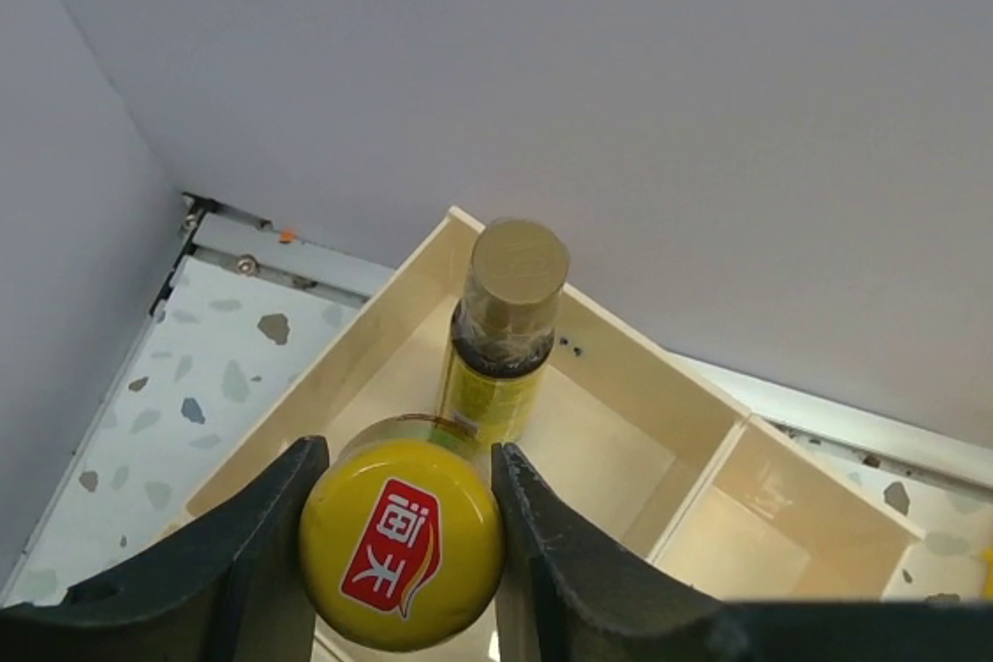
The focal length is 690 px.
wondering how long the red label located at (395, 560) is
Use millimeters.
I'd say 19 millimeters.
How far should the jaws open to grab the red label located at (395, 560) (millimeters)?
Probably around 13 millimeters.
Which sits further from the lens, the yellow bottle cap located at (398, 523) or the yellow-capped sauce bottle located at (500, 338)?
I'd go with the yellow-capped sauce bottle.
